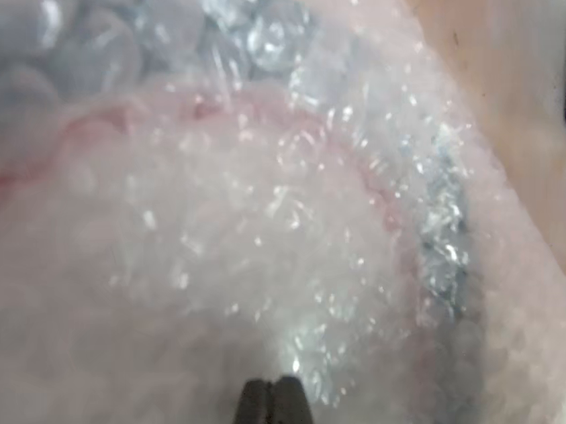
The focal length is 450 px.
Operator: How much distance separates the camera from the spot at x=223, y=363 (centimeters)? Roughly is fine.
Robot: It's about 10 cm away.
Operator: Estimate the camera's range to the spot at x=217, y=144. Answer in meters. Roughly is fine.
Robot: About 0.09 m.
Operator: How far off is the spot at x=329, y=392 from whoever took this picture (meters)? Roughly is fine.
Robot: The spot at x=329, y=392 sits about 0.12 m away.
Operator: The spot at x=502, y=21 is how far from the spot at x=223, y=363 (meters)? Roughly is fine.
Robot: 0.16 m or so.
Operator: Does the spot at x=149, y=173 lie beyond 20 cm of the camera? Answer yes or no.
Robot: no
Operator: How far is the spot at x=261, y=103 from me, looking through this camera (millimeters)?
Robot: I'd say 97 mm.
